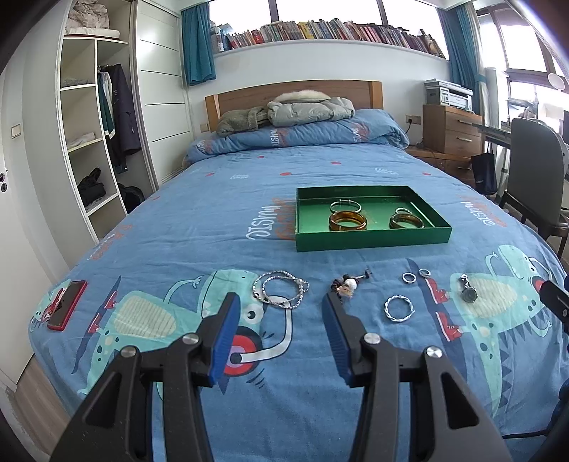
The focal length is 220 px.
Q1. how much deeper in the frame is the point at <361, 144> than the point at <122, 383>
In cm, please. Use a full sentence.
A1. The camera's distance to the point at <361, 144> is greater than its distance to the point at <122, 383> by 126.6 centimetres.

Q2. What's the z-distance of the point at <313, 155> from the camera, in cm? Use a full sentence.
A2. The camera sees the point at <313, 155> at a depth of 103.9 centimetres.

Q3. closer to camera: the point at <313, 420> or the point at <159, 262>? Use a full sentence.
A3. Of the point at <313, 420> and the point at <159, 262>, the camera is closer to the point at <313, 420>.

